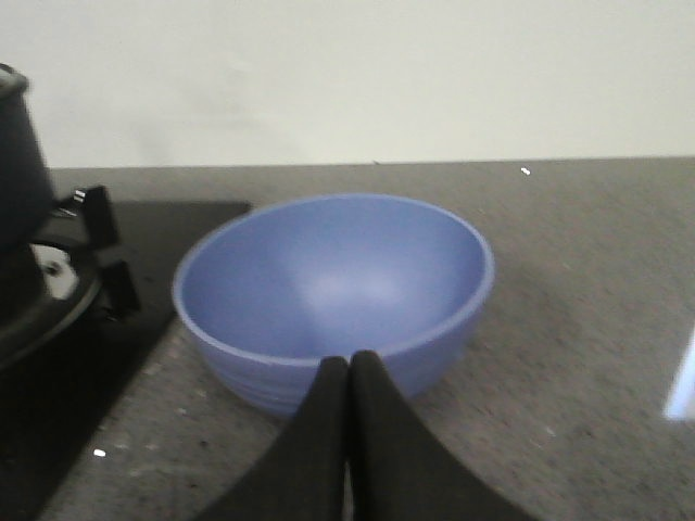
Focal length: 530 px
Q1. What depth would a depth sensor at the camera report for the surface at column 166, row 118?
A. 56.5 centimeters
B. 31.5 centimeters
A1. A. 56.5 centimeters

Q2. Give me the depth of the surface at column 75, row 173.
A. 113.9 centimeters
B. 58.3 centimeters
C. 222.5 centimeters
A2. B. 58.3 centimeters

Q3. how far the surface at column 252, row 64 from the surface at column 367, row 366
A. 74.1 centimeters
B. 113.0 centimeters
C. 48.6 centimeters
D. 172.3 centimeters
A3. C. 48.6 centimeters

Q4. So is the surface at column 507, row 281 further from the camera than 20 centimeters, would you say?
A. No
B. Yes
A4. B. Yes

